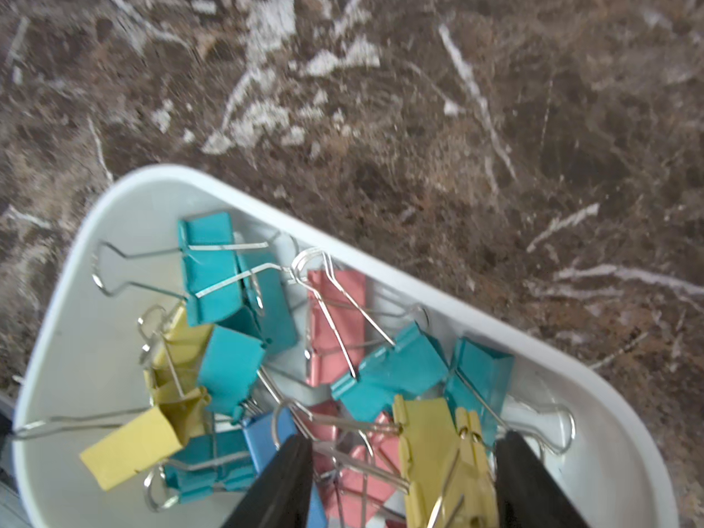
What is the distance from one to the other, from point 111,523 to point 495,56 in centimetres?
27.5

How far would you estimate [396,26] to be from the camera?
197 mm

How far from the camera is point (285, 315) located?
205 millimetres

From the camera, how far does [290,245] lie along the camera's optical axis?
20.3cm

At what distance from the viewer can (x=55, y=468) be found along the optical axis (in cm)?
19.2

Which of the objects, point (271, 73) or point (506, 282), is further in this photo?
point (271, 73)

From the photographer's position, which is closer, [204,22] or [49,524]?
[49,524]

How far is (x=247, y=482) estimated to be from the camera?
0.603 ft

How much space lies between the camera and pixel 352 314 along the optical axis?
0.184 metres

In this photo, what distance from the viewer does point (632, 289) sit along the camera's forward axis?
157 mm

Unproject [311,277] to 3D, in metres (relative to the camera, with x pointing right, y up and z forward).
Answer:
(-0.018, -0.005, 0.183)

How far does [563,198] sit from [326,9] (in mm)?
163

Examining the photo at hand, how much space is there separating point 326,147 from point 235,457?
0.150 metres

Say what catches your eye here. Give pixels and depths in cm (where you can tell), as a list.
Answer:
- box [62,371]: 19.2 cm
- yellow clip [437,464]

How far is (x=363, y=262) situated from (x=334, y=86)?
0.400 ft

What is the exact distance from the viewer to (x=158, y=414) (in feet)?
0.567

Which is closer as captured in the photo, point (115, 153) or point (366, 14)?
point (366, 14)

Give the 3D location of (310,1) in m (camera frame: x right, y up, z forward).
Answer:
(-0.023, 0.143, 0.216)
